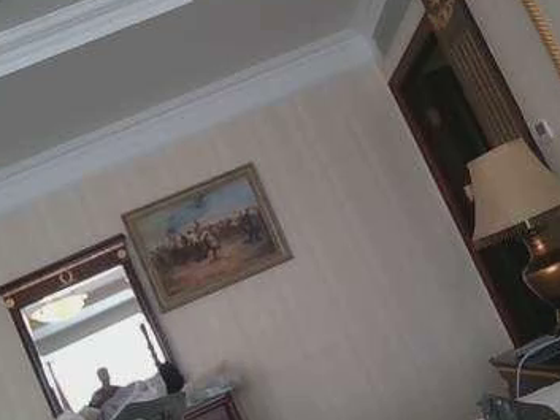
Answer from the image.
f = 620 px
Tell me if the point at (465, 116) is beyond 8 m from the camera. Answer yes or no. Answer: no
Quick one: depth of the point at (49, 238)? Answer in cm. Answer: 357 cm
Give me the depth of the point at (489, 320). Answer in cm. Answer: 355 cm
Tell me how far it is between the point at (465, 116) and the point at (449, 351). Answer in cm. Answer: 136 cm
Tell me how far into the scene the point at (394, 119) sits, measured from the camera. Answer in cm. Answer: 379 cm
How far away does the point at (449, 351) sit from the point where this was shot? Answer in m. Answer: 3.51 m
